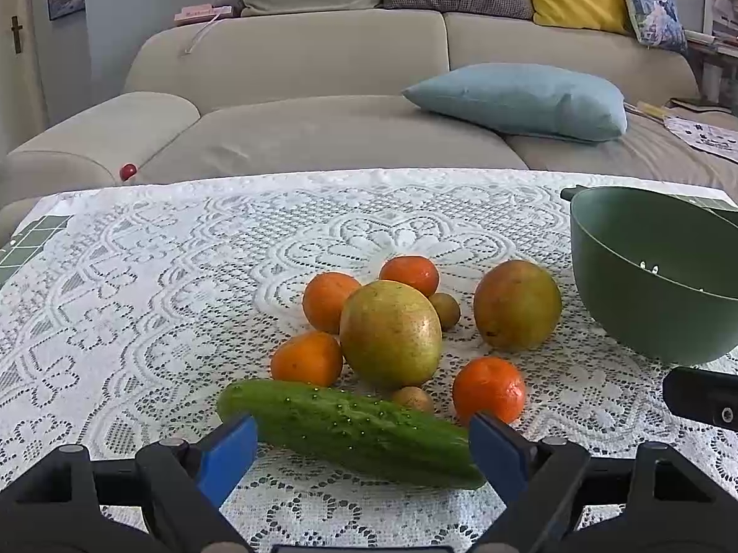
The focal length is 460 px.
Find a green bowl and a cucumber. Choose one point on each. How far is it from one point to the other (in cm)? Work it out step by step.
Green bowl: at (650, 275), depth ≈ 25.1 cm
Cucumber: at (375, 437), depth ≈ 22.3 cm
Gap in the image plane ≈ 19.5 cm
Depth gap = 25.1 - 22.3 = 2.8 cm
Total distance = √(gap in the image plane² + depth gap²) = √(19.5² + 2.8²) = 19.7 cm
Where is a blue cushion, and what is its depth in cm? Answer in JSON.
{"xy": [509, 99], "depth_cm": 79.8}
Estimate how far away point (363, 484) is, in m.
0.24
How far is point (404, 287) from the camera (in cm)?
27.9
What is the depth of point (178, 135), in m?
1.02
